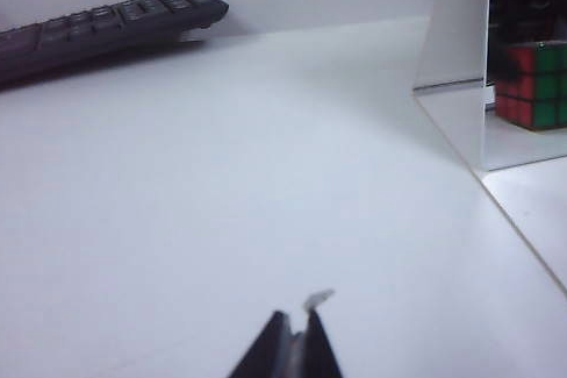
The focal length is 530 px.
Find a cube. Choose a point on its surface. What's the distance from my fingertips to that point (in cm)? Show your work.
Where the fingertips would meet: at (298, 329), depth ≈ 9.5 cm
Cube: at (555, 92), depth ≈ 34.9 cm
Forward = object depth - fingertip depth = 34.9 - 9.5 = 25.4 cm
Right of the fingertips ≈ 14.5 cm
Down from the fingertips ≈ -5.5 cm
Distance = √(forward² + right² + down²) = √(25.4² + 14.5² + (-5.5)²) = 29.8 cm
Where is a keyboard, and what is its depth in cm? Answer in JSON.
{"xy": [19, 52], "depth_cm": 39.8}
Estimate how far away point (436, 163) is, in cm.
32.1
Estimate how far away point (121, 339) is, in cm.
21.6
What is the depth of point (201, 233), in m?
0.270
